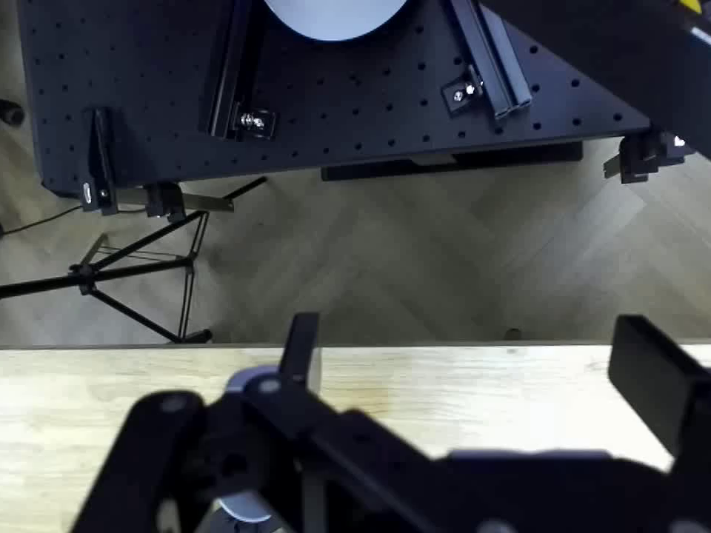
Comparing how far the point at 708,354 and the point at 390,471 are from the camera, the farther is the point at 708,354.
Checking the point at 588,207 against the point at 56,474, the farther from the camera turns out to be the point at 588,207.
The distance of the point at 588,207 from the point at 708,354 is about 708 millimeters.
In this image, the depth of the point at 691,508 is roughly 72 millimeters.
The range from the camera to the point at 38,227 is 1620 millimeters.
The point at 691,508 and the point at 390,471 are 42 millimeters apart.
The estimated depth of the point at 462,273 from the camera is 1297 millimeters.
